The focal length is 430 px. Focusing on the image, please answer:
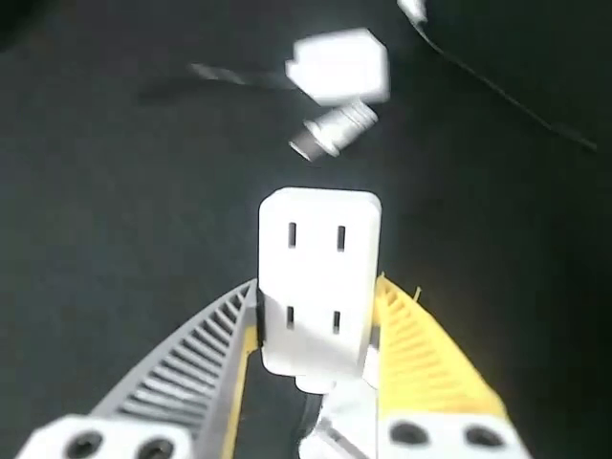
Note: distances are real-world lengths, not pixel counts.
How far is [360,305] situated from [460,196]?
17.6cm

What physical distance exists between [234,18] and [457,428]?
31.2 cm

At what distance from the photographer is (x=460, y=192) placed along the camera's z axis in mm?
273

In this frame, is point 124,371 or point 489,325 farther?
point 124,371

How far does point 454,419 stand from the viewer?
7.6cm

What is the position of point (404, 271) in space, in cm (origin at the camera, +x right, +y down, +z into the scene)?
(7.0, 3.0, 27.9)

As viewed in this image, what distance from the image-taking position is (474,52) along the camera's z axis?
275 mm

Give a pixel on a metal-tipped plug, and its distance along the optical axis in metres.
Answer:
[335, 130], 0.293 metres

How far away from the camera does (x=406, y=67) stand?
0.934ft

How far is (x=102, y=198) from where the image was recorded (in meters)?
0.340

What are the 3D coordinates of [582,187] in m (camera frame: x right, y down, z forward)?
(0.168, -0.021, 0.256)

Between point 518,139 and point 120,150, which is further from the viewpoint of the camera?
point 120,150

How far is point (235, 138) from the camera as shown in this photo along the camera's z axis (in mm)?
313

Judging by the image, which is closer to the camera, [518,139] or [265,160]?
[518,139]

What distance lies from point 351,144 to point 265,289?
0.185 metres

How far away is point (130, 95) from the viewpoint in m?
0.337

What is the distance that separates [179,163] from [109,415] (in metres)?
0.263

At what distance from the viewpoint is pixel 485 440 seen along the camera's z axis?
0.074 meters

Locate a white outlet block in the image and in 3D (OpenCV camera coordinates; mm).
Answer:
(317, 259), at (6, 10, 122)
